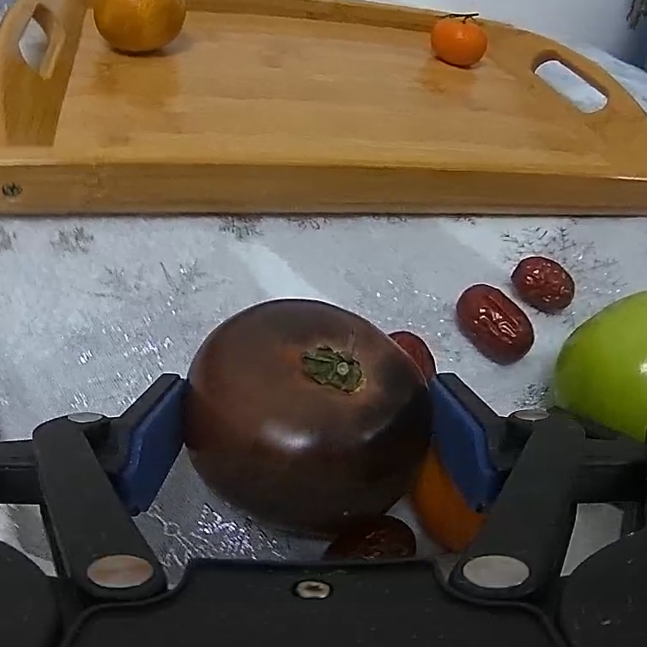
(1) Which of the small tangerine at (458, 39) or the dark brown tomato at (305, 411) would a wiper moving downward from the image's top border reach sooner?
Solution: The small tangerine.
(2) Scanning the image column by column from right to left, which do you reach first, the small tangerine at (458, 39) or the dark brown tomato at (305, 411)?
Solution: The small tangerine.
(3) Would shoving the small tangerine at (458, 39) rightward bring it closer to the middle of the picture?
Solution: No.
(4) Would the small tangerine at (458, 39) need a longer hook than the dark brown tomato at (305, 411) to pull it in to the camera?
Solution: Yes.
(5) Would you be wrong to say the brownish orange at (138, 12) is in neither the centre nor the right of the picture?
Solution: No.
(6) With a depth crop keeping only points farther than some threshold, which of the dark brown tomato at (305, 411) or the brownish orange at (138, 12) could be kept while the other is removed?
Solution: The brownish orange.
